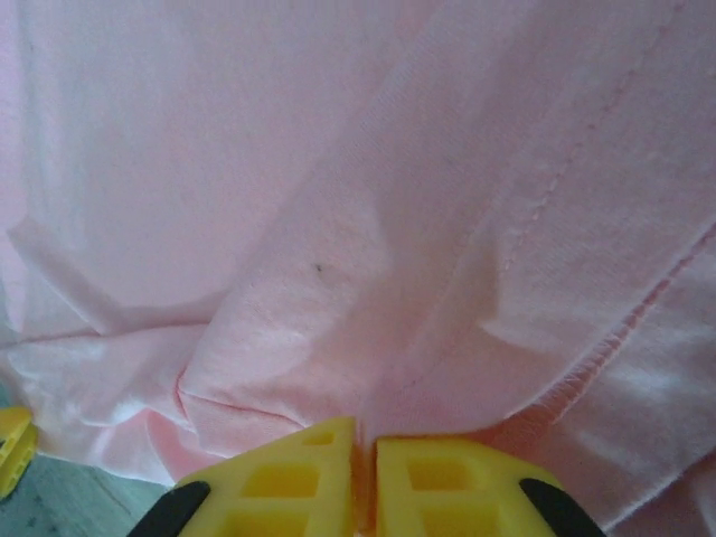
**Question:** I need the actual distance from point column 44, row 474 to point column 563, row 449, not the on-screen one. Measure in cm.
**Answer:** 61.7

**Question:** Which is farther out, point column 138, row 179 or point column 563, row 449?
**Answer:** point column 138, row 179

**Question:** Is point column 262, row 241 less than 5.7 centimetres out from the lens?
**Answer:** no

**Question:** Estimate depth: point column 696, row 280. Measure in cm.
**Answer:** 6.1

